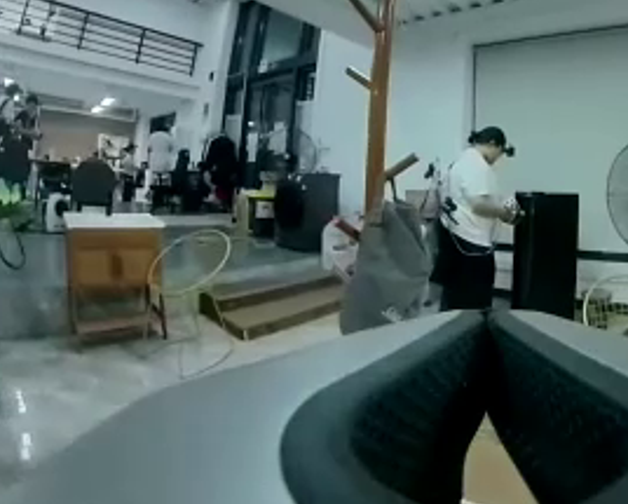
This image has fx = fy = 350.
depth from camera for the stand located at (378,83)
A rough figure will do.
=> approximately 0.6 m
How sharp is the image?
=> Somewhat blurry and low resolution.
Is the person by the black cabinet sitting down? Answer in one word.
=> No
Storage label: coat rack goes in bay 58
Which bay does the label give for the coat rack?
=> The label says the coat rack goes in bay 58.
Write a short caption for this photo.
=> A person in a white shirt and black cap stands at a tall black cabinet in a large indoor space.
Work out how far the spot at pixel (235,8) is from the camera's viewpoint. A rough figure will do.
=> approximately 7.3 m
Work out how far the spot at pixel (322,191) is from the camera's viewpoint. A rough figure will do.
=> approximately 4.6 m
